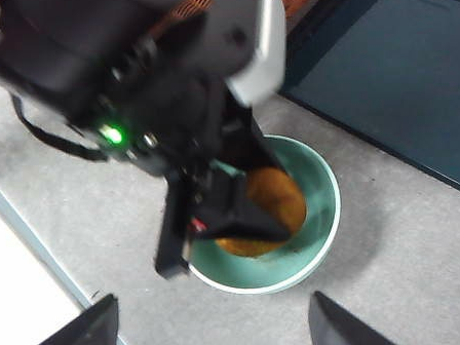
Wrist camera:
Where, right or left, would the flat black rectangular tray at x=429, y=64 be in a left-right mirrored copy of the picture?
left
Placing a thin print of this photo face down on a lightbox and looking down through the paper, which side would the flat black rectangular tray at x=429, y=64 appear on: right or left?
left
